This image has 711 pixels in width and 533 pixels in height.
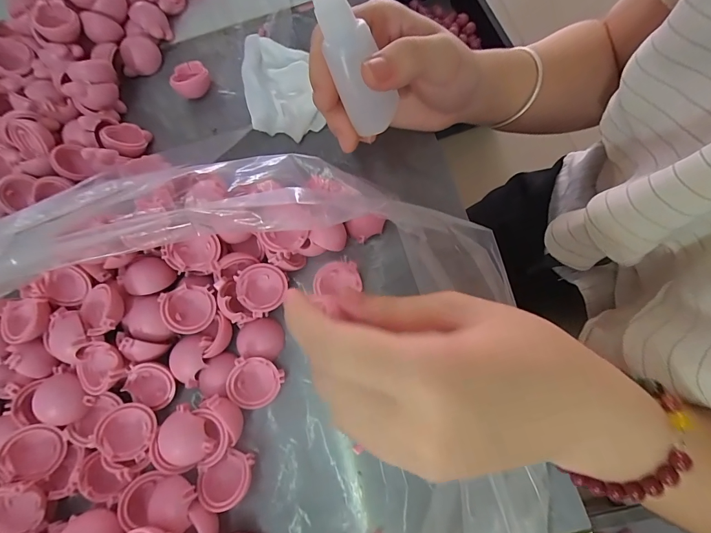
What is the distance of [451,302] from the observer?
0.157 meters

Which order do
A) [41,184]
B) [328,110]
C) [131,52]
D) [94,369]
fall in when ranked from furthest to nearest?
[131,52], [41,184], [94,369], [328,110]

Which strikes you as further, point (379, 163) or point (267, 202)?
point (379, 163)

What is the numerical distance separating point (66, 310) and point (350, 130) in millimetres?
201

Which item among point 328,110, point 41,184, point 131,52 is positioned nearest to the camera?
point 328,110

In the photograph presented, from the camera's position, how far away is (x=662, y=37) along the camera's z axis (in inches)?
8.25

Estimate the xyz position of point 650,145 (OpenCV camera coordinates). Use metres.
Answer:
(0.188, -0.077, 0.232)

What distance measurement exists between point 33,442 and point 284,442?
0.146 metres

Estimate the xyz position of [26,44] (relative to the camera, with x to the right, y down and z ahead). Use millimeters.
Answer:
(-259, -174, 287)

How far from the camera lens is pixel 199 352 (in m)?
0.215

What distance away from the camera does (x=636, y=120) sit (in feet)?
0.781

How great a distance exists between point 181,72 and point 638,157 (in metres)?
0.336

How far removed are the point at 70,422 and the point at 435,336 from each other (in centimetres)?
22.0

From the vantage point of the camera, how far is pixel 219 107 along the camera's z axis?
0.288 metres

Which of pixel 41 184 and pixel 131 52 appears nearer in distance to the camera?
pixel 41 184

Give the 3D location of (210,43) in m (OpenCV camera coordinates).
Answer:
(-0.121, -0.186, 0.305)

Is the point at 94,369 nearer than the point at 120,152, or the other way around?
the point at 94,369

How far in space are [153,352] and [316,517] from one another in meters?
0.132

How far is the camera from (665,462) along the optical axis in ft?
0.507

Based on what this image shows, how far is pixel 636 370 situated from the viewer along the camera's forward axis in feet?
0.682

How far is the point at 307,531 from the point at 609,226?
0.813 feet

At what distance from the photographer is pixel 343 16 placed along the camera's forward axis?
0.169 meters

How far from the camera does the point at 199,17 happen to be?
31.5cm
